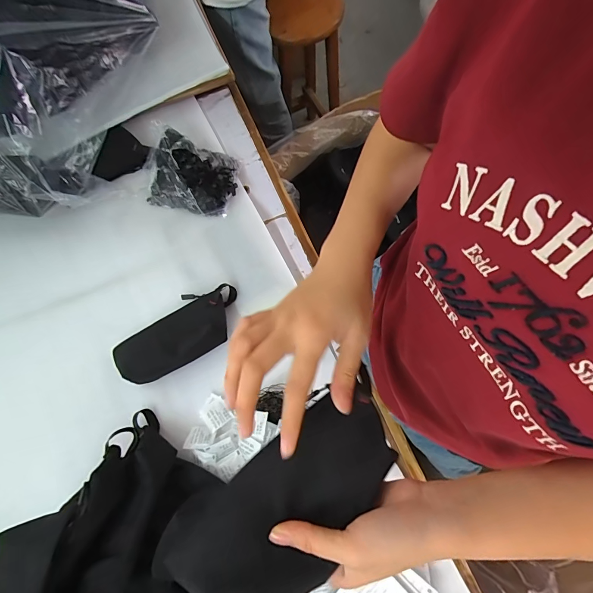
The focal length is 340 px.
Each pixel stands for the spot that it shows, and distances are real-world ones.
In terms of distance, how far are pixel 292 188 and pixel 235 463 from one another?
1.955ft

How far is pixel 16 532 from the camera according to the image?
374 mm

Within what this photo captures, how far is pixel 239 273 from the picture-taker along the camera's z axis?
56.7 centimetres

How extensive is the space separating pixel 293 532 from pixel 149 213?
0.558 m

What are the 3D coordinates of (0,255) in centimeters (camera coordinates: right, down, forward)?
(-51.6, -7.2, 59.2)

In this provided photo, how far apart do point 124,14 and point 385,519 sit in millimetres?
791

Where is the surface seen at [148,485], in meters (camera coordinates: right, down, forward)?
(-0.187, 0.238, 0.428)

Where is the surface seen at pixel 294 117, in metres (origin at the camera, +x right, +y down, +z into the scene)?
(-0.010, -0.741, 1.402)

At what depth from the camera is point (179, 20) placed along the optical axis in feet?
2.182

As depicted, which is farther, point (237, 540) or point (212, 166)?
point (212, 166)

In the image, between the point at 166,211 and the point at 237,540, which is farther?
the point at 166,211

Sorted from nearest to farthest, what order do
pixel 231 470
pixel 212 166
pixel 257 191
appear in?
pixel 231 470, pixel 212 166, pixel 257 191

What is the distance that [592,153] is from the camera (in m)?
0.164

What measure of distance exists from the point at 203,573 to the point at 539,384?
0.251 metres

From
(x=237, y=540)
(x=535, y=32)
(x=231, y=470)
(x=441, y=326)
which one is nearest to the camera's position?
(x=535, y=32)

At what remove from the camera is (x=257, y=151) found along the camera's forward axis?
658 millimetres

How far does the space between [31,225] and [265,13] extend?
0.743 m

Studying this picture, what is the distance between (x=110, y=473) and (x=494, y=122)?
542 mm

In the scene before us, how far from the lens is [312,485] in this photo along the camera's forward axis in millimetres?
262

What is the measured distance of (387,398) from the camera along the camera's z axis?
15.69 inches

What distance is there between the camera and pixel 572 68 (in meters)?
0.160

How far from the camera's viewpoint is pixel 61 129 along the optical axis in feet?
1.838
